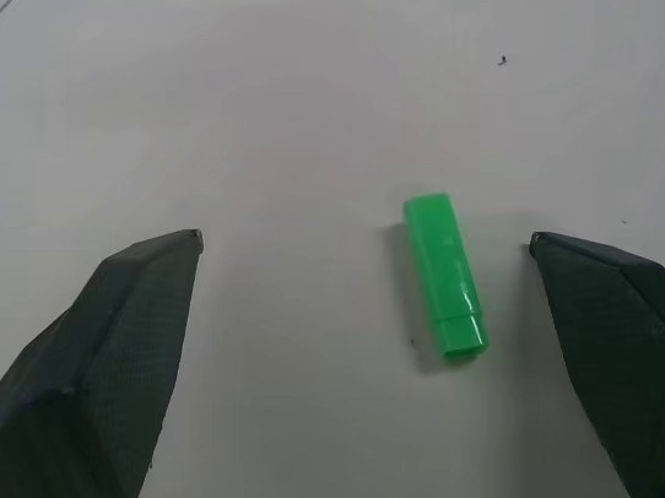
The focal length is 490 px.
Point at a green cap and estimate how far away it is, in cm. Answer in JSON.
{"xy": [436, 238], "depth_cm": 9.5}
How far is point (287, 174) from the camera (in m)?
0.116
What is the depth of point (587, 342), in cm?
7.7
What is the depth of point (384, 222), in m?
0.107
